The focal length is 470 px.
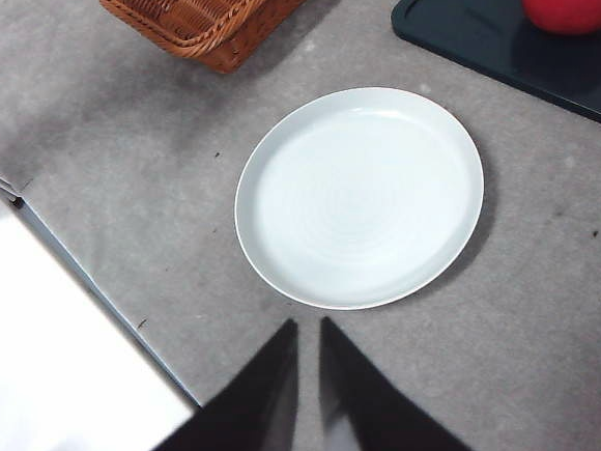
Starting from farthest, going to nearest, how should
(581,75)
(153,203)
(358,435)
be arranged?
(153,203) > (581,75) > (358,435)

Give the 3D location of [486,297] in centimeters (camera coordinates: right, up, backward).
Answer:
(12.0, -4.6, -30.1)

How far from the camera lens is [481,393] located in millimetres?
280

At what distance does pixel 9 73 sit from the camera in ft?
1.892

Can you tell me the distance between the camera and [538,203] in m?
0.316

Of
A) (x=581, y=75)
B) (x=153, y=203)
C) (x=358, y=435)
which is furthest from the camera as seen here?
(x=153, y=203)

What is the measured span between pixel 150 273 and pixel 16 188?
8.14 inches

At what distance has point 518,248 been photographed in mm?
308

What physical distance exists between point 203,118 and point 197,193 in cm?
8.2

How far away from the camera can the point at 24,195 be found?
47.4 cm

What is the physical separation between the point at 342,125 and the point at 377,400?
0.328 m

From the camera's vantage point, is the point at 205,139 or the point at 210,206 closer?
the point at 210,206

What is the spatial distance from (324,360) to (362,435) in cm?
3.1

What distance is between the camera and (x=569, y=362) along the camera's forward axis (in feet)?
0.893

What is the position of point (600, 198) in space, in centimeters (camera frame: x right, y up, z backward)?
(19.7, 1.8, -30.6)

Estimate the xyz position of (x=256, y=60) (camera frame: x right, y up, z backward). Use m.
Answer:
(-0.043, 0.161, -0.457)

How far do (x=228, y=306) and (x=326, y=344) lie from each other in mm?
259

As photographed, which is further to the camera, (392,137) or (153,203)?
(153,203)

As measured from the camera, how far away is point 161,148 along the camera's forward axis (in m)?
0.446

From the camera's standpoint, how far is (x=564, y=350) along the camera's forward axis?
0.905 ft

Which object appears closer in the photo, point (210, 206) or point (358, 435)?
point (358, 435)

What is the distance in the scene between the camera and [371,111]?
38.2 cm

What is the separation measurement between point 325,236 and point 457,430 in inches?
6.04
